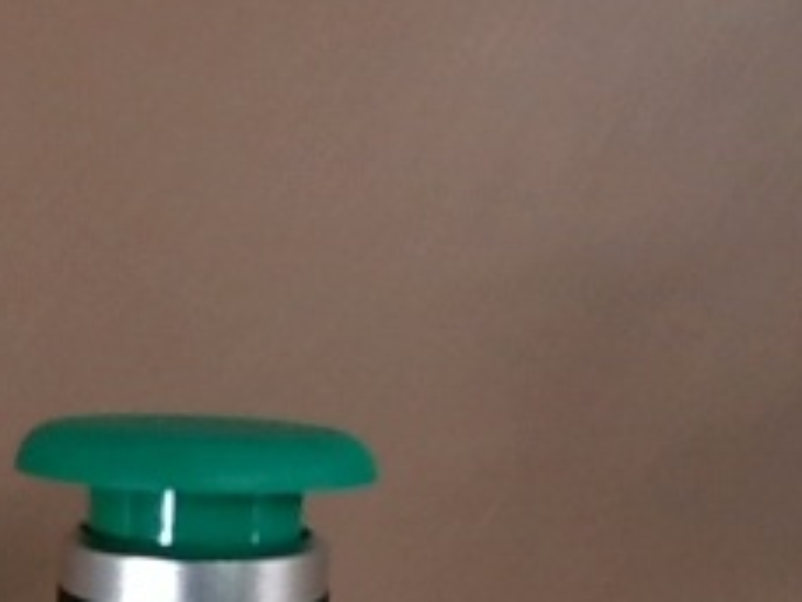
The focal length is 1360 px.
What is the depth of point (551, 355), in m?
0.282
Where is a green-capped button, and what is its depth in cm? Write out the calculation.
Position in the image: (183, 484)
Edges: (193, 558), (199, 419)
Size in pixels = sqrt((199 - 193)^2 + (558 - 419)^2) = 139 px
Physical size ≈ 1.5 cm
Depth = focal length * physical size / size in pixels = 1360 * 1.5 / 139 = 14.7 cm
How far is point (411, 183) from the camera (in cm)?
27.9
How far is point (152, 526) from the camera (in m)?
0.144
